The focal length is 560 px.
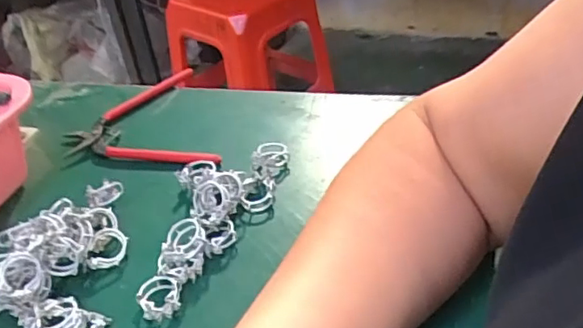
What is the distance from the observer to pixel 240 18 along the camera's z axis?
126.8 centimetres

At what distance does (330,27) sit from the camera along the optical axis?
2.10 m

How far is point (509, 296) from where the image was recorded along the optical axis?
21.2 cm

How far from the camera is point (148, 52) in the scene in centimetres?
156.3

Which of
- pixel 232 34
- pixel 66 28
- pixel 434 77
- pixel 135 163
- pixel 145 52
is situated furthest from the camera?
pixel 434 77

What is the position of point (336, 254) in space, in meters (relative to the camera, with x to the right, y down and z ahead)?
(0.021, 0.043, 0.268)

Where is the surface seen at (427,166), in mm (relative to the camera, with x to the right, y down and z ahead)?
(72, 1, 300)

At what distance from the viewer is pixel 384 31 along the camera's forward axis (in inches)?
85.62

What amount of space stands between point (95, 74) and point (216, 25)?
70.9cm

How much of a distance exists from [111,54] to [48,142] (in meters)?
1.29

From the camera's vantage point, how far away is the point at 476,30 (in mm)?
2100

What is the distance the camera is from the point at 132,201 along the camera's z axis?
1.388ft

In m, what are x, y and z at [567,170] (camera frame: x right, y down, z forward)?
(0.098, 0.002, 0.201)

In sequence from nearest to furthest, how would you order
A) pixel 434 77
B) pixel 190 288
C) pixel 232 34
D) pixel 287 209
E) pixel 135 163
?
pixel 190 288 < pixel 287 209 < pixel 135 163 < pixel 232 34 < pixel 434 77

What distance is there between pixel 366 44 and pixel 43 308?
1.84 metres

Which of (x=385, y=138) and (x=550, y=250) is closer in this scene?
(x=550, y=250)

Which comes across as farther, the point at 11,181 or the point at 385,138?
the point at 11,181

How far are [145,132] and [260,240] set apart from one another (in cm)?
17.6

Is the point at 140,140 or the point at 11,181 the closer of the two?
the point at 11,181

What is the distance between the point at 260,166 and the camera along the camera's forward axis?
0.43m

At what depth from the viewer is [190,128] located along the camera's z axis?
0.50 meters

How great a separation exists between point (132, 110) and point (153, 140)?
0.141 ft

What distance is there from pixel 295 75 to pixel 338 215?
1.47 metres
